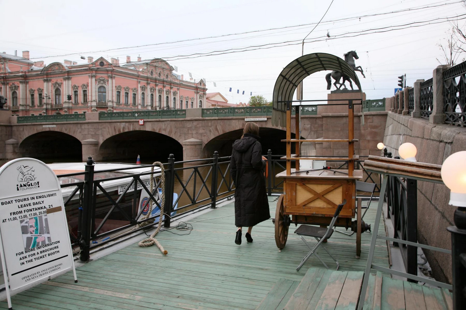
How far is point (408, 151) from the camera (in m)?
3.141
